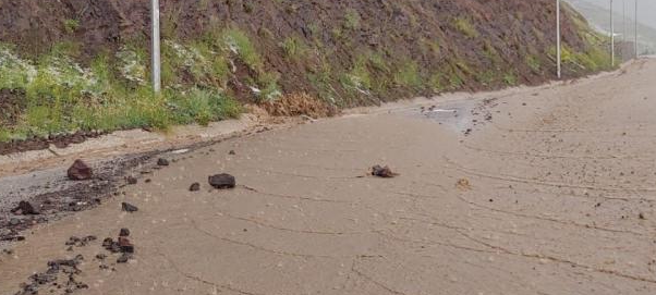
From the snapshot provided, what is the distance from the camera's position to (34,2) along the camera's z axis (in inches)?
613

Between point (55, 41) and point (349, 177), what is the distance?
9.14 m

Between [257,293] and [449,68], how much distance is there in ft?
79.6

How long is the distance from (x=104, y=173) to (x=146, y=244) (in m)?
3.46

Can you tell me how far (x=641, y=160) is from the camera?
9.30 meters

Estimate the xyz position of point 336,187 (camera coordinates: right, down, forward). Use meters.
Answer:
(0.08, 0.41, 7.92)

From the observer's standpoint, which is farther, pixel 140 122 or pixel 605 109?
pixel 605 109

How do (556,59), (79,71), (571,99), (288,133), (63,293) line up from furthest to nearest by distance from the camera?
(556,59) > (571,99) > (79,71) > (288,133) > (63,293)

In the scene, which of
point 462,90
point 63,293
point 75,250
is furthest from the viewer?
point 462,90

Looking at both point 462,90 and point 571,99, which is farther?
point 462,90

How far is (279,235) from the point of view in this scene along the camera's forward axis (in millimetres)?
5974

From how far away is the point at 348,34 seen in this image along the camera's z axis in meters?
24.1

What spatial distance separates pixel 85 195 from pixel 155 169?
1.55 metres

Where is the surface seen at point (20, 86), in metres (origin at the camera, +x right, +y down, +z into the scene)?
(-5.45, -1.08, 13.63)

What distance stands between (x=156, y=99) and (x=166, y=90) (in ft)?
2.96

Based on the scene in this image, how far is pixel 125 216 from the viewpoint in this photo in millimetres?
6647

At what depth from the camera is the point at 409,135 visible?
1250 cm

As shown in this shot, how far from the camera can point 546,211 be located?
22.1 ft

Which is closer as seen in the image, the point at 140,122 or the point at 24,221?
the point at 24,221

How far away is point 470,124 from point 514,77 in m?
18.3

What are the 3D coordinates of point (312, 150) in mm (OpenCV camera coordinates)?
(-217, 45, 10553)

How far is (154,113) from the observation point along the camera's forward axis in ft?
46.4

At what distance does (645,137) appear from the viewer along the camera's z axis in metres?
11.5
